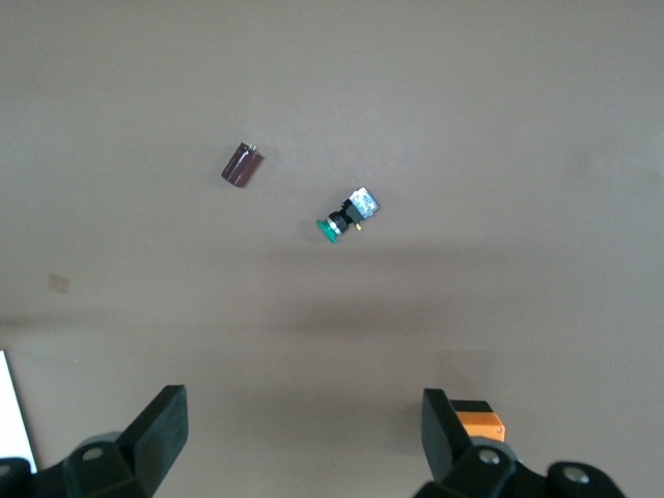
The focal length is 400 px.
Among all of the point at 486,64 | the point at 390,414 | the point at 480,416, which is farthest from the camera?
the point at 390,414

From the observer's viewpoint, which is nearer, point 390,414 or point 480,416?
point 480,416

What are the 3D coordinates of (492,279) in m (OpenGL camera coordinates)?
(0.214, -0.039, -0.544)

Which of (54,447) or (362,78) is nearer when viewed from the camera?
(362,78)

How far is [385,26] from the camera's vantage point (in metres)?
0.50

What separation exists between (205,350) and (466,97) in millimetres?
492

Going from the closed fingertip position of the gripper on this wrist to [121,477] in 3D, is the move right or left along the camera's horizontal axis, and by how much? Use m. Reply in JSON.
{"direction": "left", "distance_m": 0.043}

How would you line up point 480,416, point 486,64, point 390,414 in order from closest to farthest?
point 486,64, point 480,416, point 390,414

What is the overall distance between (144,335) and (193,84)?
13.90 inches

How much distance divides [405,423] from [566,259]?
32.1 cm

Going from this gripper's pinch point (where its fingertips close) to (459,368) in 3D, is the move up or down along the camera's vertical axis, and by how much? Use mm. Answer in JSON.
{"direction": "down", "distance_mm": 107}

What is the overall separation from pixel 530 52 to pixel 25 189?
691 millimetres

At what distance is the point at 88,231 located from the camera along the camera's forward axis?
552 millimetres

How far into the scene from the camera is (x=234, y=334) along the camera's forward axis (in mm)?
568

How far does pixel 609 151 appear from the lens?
0.51 metres

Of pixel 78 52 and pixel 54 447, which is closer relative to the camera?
pixel 78 52

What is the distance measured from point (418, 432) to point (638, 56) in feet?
1.88

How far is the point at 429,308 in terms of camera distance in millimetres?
553

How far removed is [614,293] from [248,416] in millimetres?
542

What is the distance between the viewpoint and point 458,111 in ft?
1.68

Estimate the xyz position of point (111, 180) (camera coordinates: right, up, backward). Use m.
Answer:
(-0.302, 0.096, -0.539)

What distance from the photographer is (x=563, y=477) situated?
0.10m

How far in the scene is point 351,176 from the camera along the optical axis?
52.9cm

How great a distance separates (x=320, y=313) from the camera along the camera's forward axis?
0.56 metres

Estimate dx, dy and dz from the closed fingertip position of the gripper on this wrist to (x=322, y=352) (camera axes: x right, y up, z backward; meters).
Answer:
(-0.007, -0.084, -0.404)

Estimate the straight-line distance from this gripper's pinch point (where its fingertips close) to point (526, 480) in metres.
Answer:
0.09

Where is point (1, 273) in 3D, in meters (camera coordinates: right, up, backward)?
(-0.473, -0.032, -0.565)
